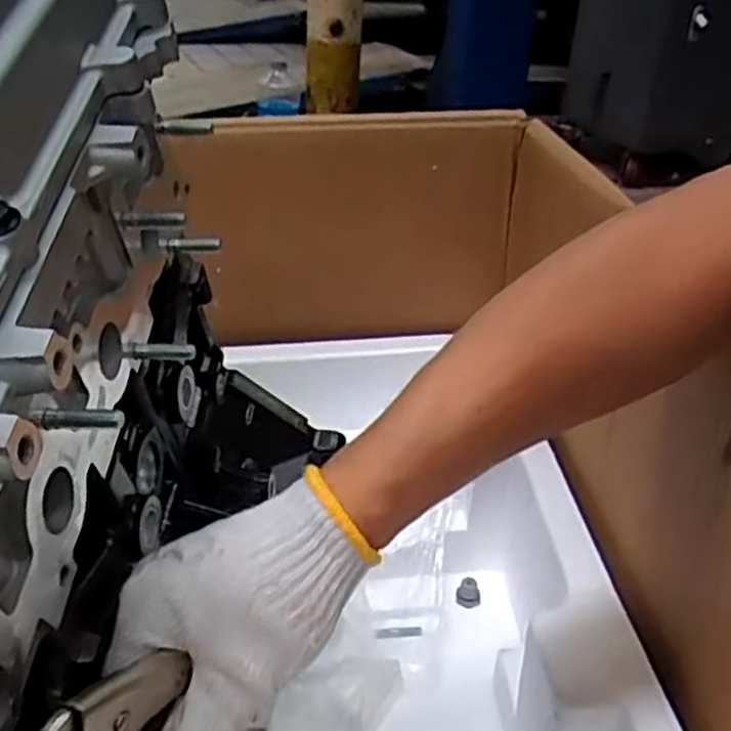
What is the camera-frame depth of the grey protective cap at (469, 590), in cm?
75.9
